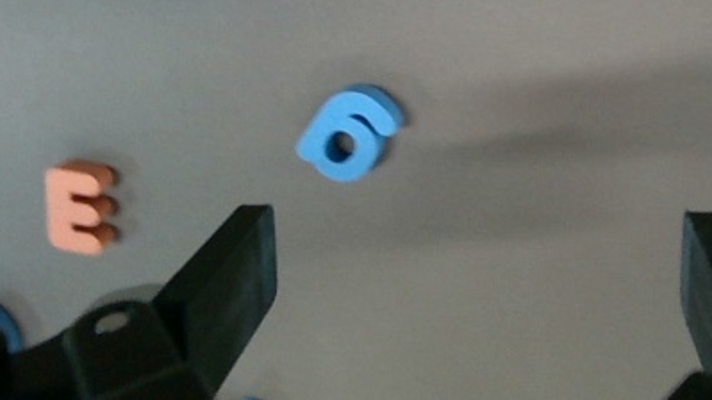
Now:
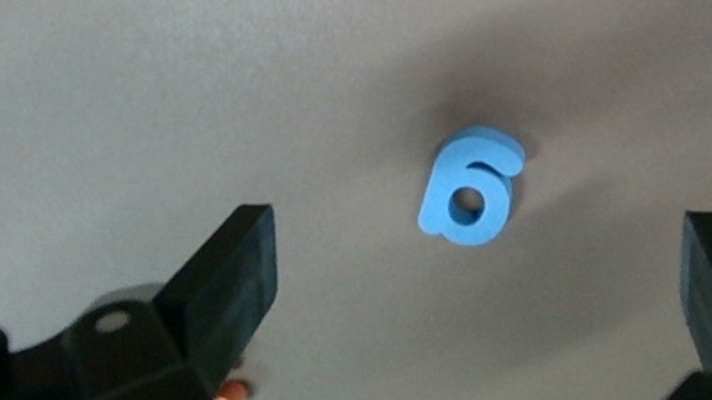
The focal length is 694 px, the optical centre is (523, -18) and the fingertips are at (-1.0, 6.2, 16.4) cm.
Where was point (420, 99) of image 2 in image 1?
[329, 47]
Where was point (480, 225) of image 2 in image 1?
[348, 166]
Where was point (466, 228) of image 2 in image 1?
[335, 165]
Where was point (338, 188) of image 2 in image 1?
[239, 97]
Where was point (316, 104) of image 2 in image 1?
[246, 22]
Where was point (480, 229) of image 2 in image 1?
[347, 169]
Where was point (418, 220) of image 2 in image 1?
[297, 146]
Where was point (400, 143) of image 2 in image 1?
[301, 79]
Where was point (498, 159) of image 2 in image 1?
[377, 118]
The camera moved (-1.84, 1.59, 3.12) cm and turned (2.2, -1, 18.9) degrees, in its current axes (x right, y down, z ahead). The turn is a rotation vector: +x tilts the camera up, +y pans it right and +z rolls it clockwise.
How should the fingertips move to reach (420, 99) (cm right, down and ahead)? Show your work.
In image 1: (329, 47)
Lens distortion: small
With the camera's turn undone = (329, 47) rotated by (-2.2, 1, -18.9) degrees = (377, 131)
Parallax in x = 377 − 420 = -43 px
Pixels from centre = 377 − 523 = -146 px
Depth = (focal length × move right − pixels from centre × move ahead) / parallax = (694 × (-1.84) − (-146) × 3.12) / (-43) = (-1276.96 − (-455.52)) / (-43) = -821.44 / (-43) = 19.1 cm
Right of the camera = (x − centre x) × depth / focal length = (420 − 523) × 19.1 / 694 = -2.8 cm
Down from the camera = (y − centre y) × depth / focal length = (99 − (-18)) × 19.1 / 694 = 3.2 cm
From the fingertips = (right, down, depth) − fingertips = (-2.8, 3.2, 19.1) − (-1.0, 6.2, 16.4) = (-1.8, -3.0, 2.7) cm
Would closing now pinch that exact spot? no
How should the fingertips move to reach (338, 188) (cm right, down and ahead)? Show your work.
In image 1: (239, 97)
Lens distortion: small
With the camera's turn undone = (239, 97) rotated by (-2.2, 1, -18.9) degrees = (307, 208)
Parallax in x = 307 − 338 = -31 px
Pixels from centre = 307 − 523 = -216 px
Depth = (focal length × move right − pixels from centre × move ahead) / parallax = (694 × (-1.84) − (-216) × 3.12) / (-31) = (-1276.96 − (-673.92)) / (-31) = -603.04 / (-31) = 19.5 cm
Right of the camera = (x − centre x) × depth / focal length = (338 − 523) × 19.5 / 694 = -5.2 cm
Down from the camera = (y − centre y) × depth / focal length = (188 − (-18)) × 19.5 / 694 = 5.8 cm
From the fingertips = (right, down, depth) − fingertips = (-5.2, 5.8, 19.5) − (-1.0, 6.2, 16.4) = (-4.2, -0.4, 3.1) cm
Would closing now pinch that exact spot? no
